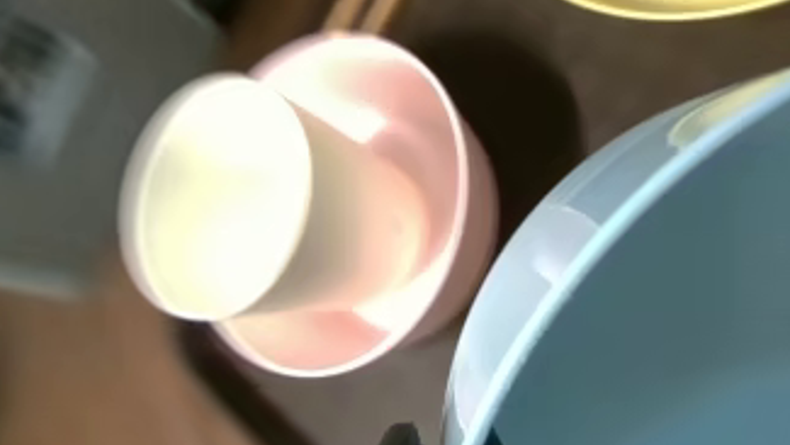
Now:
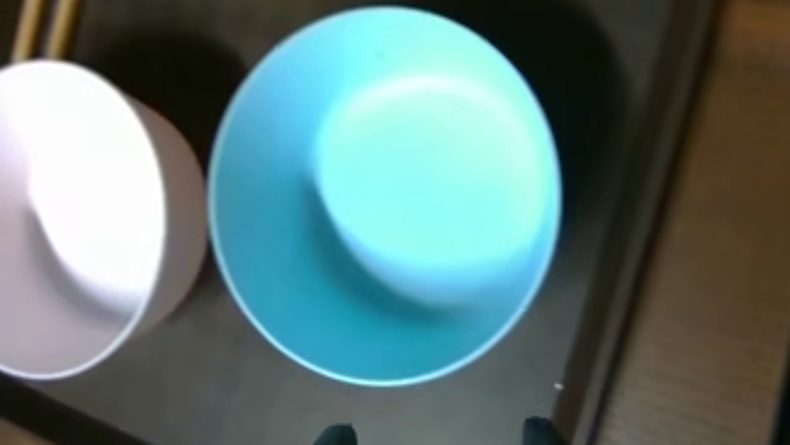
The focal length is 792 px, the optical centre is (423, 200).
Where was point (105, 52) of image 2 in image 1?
[421, 46]
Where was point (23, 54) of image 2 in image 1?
[336, 28]
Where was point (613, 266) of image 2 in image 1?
out of view
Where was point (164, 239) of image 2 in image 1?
[442, 267]
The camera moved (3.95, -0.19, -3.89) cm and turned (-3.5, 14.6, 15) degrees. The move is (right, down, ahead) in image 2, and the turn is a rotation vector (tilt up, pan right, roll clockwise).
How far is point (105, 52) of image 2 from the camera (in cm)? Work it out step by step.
In image 1: (421, 46)
Lens distortion: small
With the camera's turn undone = (421, 46) rotated by (3.5, -14.6, -15) degrees = (166, 21)
Disparity in x = 166 - 105 = 61 px
Pixels from centre = 166 - 423 = -257 px
Depth = (focal length · move right - pixels from centre · move ahead) / disparity = (792 · 3.95 - (-257) · (-3.89)) / 61 = (3128.4 - 999.73) / 61 = 2128.67 / 61 = 34.9 cm
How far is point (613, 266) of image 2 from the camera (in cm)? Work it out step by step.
In image 1: out of view, so can't triangulate
Estimated depth ≈ 27.0 cm
